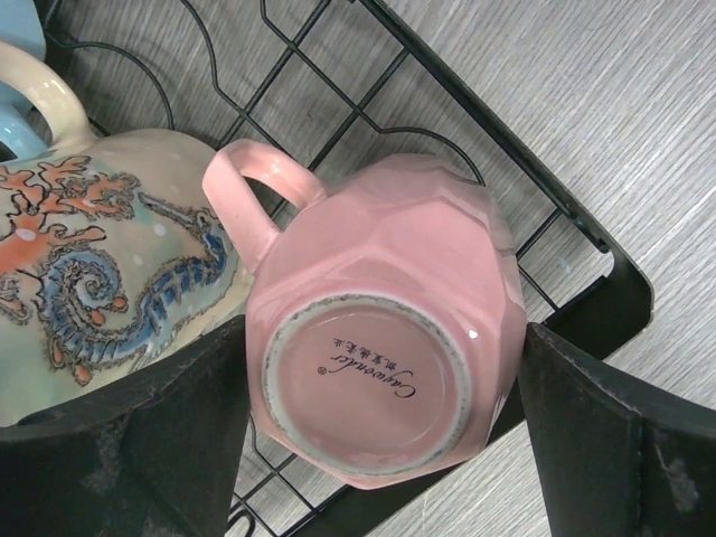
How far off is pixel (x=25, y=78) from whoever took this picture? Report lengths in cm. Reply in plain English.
In this image, the depth of pixel (x=25, y=78) is roughly 20.0 centimeters.
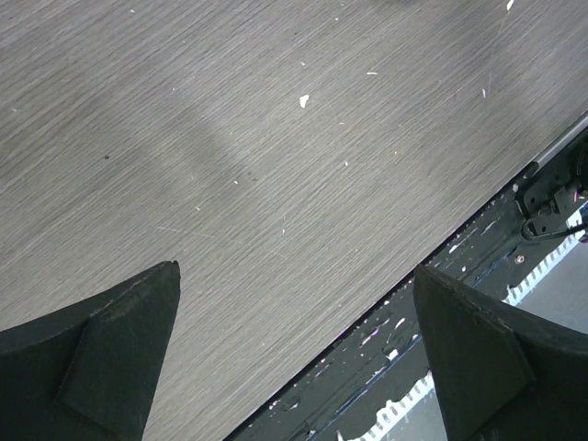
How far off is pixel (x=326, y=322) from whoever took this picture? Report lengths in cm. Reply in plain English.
In this image, the depth of pixel (x=326, y=322) is roughly 35.9 centimeters.
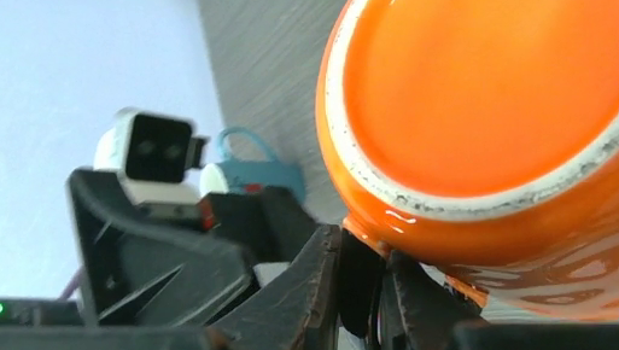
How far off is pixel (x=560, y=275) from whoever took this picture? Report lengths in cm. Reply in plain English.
In this image, the depth of pixel (x=560, y=275) is roughly 10.3 centimeters.
